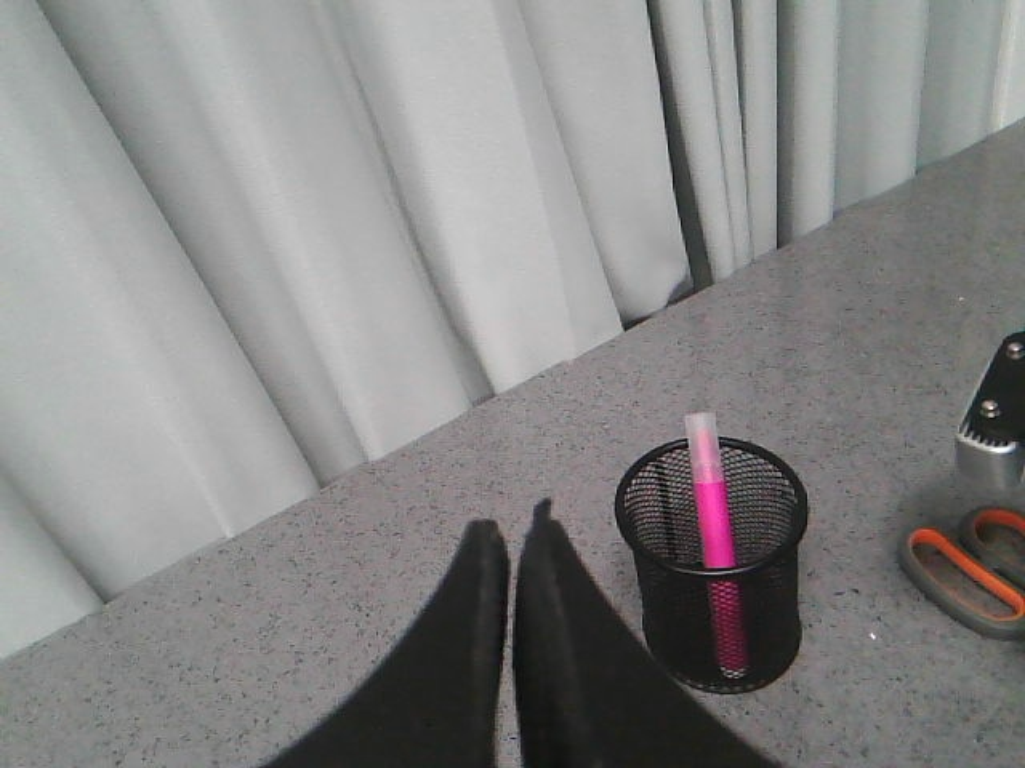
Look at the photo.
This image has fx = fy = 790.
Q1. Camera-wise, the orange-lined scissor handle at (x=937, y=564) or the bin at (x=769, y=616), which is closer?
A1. The orange-lined scissor handle at (x=937, y=564) and the bin at (x=769, y=616) differ in depth, and the closer of them is the bin.

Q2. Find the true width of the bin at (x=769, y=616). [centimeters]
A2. Width-wise, the bin at (x=769, y=616) comes in at 8.0 cm.

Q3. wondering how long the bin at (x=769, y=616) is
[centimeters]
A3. Taking its longest dimension, the bin at (x=769, y=616) measures about 13.7 cm.

